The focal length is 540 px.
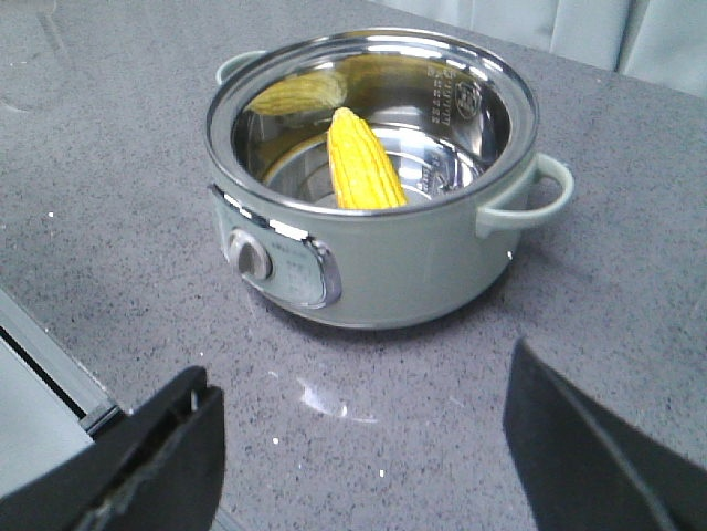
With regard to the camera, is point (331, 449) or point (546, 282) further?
point (546, 282)

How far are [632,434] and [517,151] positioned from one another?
29.2 cm

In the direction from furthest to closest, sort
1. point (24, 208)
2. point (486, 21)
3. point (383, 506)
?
point (486, 21)
point (24, 208)
point (383, 506)

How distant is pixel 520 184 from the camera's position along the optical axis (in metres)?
0.352

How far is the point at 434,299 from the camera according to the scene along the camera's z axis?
37.8cm

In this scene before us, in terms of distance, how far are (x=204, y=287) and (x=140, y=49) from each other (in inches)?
18.64

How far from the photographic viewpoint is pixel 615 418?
87 mm

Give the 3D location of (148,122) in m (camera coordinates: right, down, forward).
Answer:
(-0.237, -0.154, 0.645)

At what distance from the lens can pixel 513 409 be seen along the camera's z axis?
0.111 m

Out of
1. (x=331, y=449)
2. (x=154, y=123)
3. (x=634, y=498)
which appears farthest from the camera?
(x=154, y=123)

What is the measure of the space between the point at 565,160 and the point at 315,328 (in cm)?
31.6

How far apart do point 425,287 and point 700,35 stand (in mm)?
472

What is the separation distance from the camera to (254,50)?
0.755 meters

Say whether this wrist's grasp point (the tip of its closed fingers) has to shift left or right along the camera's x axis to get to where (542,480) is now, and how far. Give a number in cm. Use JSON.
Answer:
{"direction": "right", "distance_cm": 3.1}

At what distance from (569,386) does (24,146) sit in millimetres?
682

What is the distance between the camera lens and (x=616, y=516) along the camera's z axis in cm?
7.1

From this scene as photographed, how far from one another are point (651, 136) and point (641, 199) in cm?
10.8

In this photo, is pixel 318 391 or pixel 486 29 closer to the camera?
pixel 318 391

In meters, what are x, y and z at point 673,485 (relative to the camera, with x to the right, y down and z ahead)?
(0.040, 0.029, 0.068)

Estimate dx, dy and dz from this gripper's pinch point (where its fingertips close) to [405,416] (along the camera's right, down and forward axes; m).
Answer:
(0.036, 0.080, 0.258)

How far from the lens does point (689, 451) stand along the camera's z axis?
1.143 feet

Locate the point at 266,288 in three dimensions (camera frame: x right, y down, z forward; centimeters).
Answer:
(-5.9, 2.5, 38.7)

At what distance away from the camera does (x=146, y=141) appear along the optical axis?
0.618m

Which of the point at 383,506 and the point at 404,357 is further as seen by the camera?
the point at 404,357

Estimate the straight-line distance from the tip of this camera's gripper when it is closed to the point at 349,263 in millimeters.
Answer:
228

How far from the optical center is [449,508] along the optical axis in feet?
1.092

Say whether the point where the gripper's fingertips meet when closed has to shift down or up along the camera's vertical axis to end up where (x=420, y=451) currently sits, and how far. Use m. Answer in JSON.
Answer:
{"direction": "down", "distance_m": 0.098}
